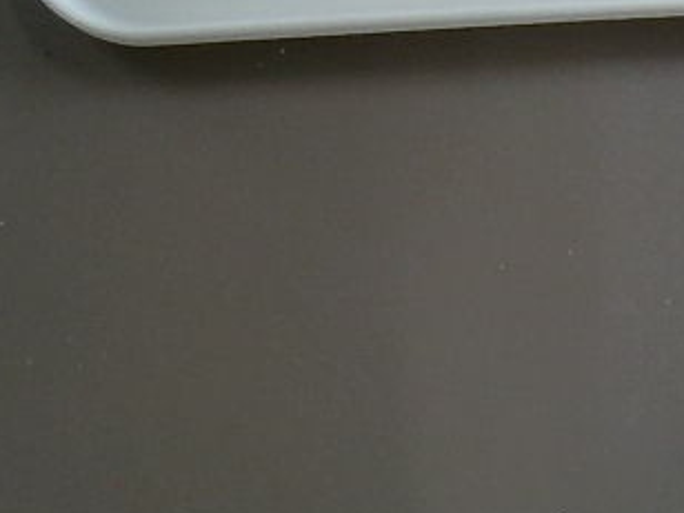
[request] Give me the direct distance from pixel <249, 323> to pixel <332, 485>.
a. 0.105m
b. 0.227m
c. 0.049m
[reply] c
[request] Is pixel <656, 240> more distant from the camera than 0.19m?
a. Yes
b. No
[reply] a
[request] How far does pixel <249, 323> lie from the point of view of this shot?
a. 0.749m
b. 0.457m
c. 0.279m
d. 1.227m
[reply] c
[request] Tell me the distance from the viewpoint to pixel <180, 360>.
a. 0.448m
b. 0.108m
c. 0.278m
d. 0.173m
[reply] c
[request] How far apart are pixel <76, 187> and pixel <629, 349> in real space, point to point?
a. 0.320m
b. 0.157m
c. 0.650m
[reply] b
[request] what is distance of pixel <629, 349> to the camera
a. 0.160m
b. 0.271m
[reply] b
